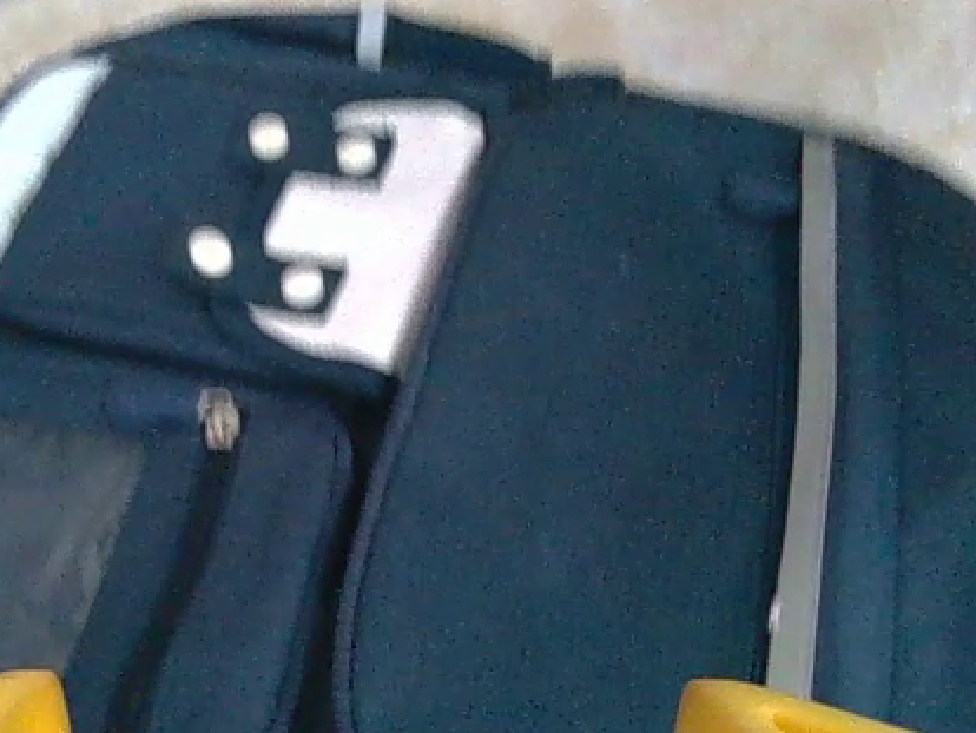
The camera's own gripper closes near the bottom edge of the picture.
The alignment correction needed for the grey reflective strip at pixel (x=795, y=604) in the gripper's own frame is 9.7 cm right and 6.5 cm down.
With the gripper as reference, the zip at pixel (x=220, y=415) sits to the left.
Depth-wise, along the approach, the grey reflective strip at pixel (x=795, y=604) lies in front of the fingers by 9.8 cm.
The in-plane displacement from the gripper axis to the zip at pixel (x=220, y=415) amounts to 4.6 cm left and 5.9 cm down.
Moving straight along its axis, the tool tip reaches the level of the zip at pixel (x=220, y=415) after 17.9 cm.
